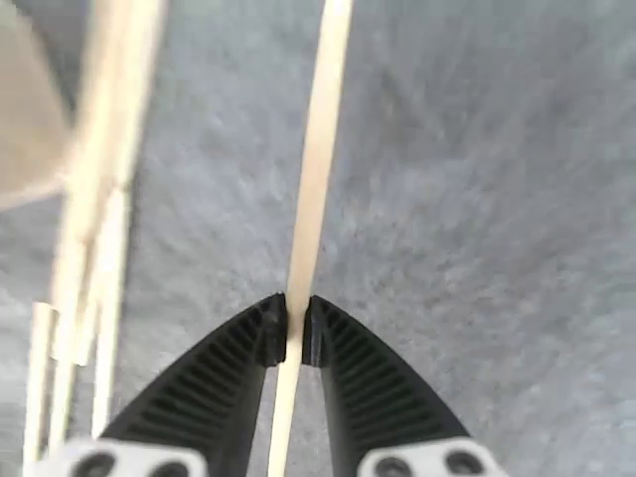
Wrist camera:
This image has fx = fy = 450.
Between the point at (479, 124) and the point at (385, 291), the one closer to the camera is the point at (479, 124).
The point at (376, 46) appears at a camera distance of 15.7 cm.
The 3D distance between the point at (479, 124) and the point at (376, 46) comes to 4.7 cm.
The point at (385, 291) and the point at (423, 96) sit about 8.1 cm from each other.
The camera sees the point at (432, 189) at a depth of 17.6 cm.
From where the picture was taken, the point at (345, 166) is about 17.4 cm away.
